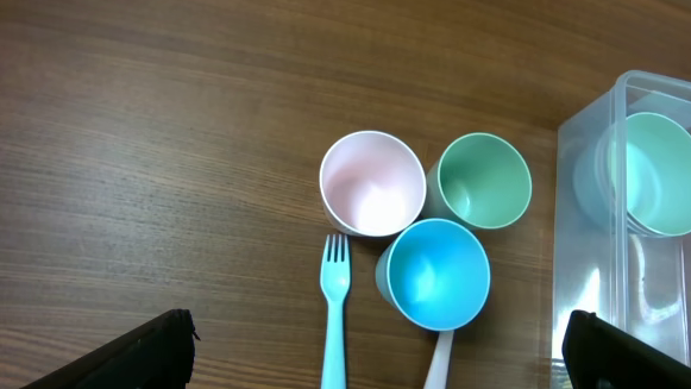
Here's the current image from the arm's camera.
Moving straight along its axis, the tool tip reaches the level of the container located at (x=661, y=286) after 251 mm.
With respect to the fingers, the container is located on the right.
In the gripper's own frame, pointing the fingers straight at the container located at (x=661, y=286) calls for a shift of 298 mm to the right and 196 mm down.
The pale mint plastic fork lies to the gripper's left.
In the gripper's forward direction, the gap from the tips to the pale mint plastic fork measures 194 mm.
